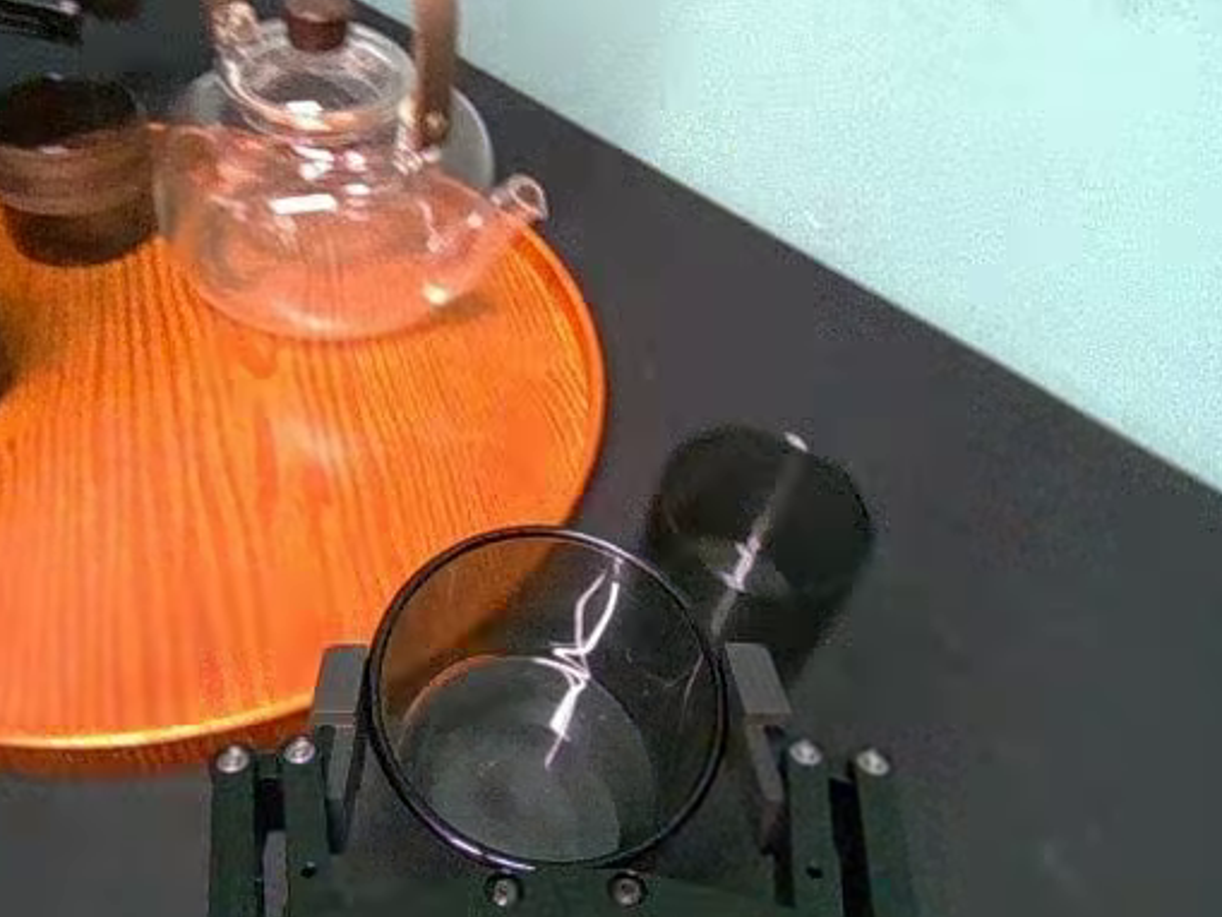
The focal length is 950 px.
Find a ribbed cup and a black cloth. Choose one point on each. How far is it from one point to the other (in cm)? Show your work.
Ribbed cup: pixel (63, 166), depth ~ 37.8 cm
Black cloth: pixel (1038, 596), depth ~ 33.5 cm
Gap in the image plane ~ 40.3 cm
Depth gap = 37.8 - 33.5 = 4.3 cm
Straight-line distance = sqrt(gap in the image plane**2 + depth gap**2) = sqrt(40.3**2 + 4.3**2) = 40.5 cm
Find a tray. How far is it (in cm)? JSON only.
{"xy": [219, 526], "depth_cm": 32.1}
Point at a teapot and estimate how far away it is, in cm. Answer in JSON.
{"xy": [337, 200], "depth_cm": 35.2}
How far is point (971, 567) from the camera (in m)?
0.342
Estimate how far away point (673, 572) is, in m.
0.273
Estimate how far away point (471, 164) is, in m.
0.376
